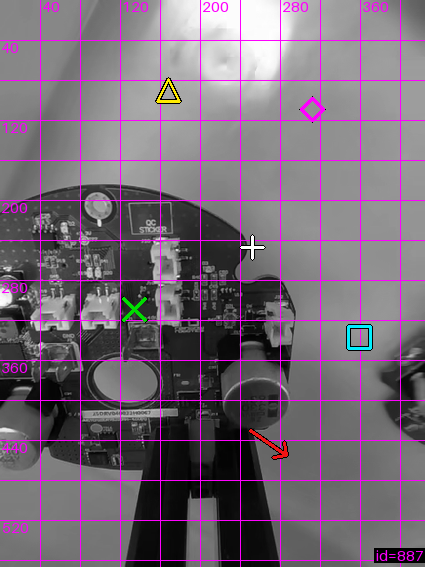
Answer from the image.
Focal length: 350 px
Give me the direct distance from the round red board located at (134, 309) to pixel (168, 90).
About 8.2 cm.
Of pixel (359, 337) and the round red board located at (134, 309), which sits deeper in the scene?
Pixel (359, 337).
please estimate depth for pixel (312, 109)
About 12.5 cm.
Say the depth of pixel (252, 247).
About 14.6 cm.
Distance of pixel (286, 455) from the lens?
About 19.0 cm.
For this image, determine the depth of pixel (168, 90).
About 12.7 cm.
